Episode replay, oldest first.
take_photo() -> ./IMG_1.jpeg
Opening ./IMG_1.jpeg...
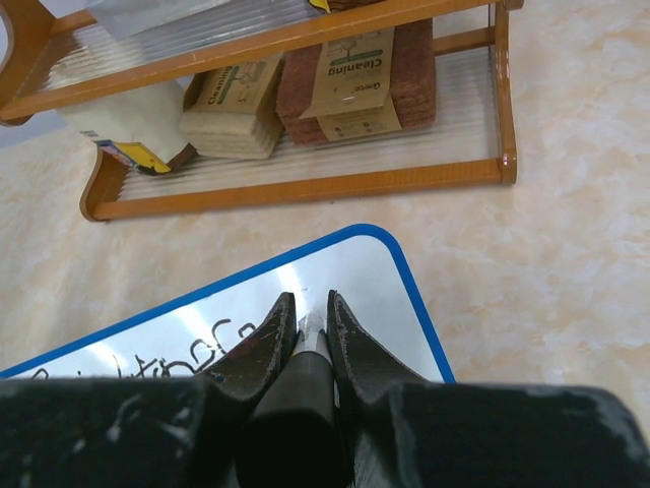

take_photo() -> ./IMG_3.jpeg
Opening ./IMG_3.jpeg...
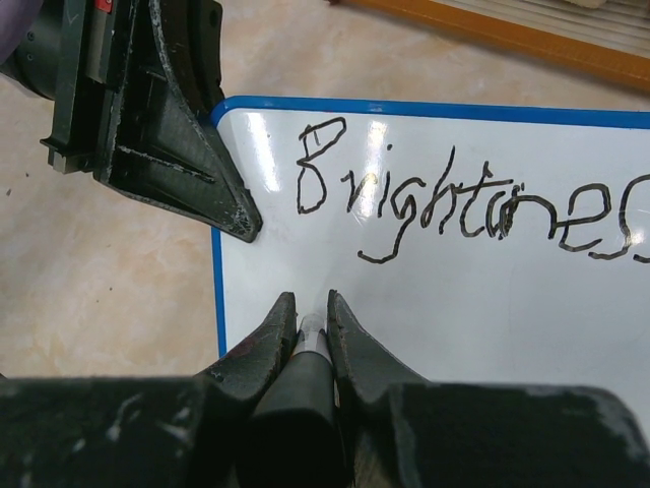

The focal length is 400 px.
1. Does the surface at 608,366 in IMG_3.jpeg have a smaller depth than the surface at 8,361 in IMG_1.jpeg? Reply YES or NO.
YES
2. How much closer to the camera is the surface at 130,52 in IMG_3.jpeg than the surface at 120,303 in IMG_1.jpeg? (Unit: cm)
27.1
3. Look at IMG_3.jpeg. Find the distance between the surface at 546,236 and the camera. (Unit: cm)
16.1
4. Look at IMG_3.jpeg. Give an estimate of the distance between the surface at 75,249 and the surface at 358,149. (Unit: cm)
33.4
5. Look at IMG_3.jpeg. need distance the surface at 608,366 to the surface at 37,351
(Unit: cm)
42.5
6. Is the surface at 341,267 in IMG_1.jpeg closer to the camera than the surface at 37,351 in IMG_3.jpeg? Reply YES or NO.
YES
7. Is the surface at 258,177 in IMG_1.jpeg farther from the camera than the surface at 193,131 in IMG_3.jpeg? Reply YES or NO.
YES
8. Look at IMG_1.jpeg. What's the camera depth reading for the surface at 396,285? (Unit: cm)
20.1
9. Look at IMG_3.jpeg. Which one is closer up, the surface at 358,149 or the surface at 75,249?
surface at 358,149
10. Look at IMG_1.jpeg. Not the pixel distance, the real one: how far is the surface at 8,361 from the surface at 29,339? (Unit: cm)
3.4
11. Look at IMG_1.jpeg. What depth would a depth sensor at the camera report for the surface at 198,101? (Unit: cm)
43.6
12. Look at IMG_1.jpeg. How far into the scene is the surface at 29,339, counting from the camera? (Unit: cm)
46.9
